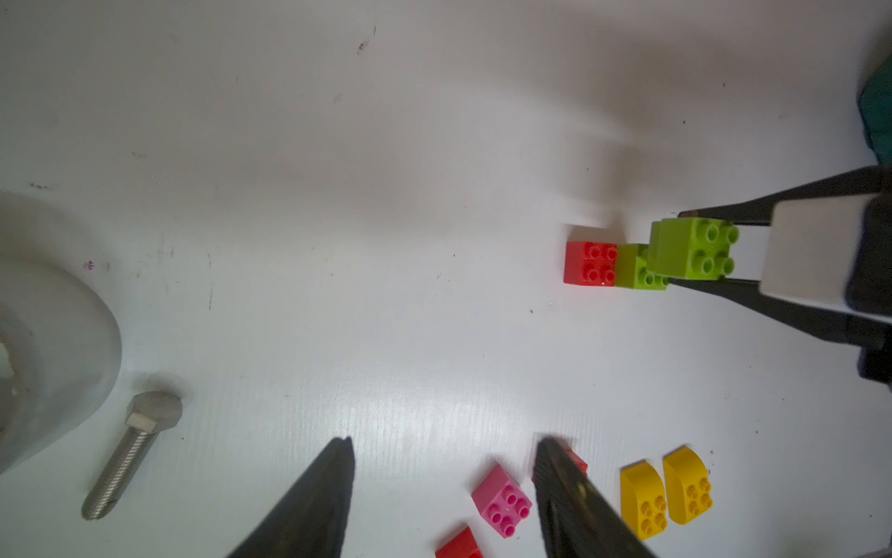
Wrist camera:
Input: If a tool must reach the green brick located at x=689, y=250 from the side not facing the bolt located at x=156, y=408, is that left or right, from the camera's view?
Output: right
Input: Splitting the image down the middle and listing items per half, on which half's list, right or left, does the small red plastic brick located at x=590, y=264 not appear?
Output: left
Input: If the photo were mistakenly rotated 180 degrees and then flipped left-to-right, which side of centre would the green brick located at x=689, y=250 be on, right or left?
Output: right
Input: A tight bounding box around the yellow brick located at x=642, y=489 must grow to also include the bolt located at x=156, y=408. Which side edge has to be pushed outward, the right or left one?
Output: left
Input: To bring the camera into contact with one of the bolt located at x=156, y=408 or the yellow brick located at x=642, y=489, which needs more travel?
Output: the yellow brick
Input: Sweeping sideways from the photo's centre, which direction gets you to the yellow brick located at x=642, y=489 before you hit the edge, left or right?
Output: right
